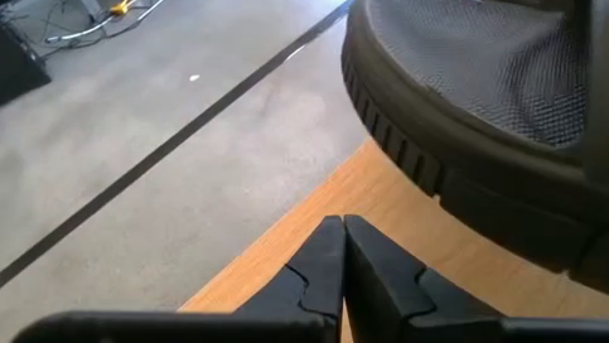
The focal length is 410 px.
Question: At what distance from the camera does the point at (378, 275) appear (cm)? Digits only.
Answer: 7.1

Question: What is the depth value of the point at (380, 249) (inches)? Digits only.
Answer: 3.2

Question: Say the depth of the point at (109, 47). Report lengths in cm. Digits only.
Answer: 250.6

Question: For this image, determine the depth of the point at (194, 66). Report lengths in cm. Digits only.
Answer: 217.9

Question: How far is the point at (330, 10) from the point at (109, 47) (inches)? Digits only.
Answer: 54.7

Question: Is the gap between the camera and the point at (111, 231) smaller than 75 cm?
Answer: no

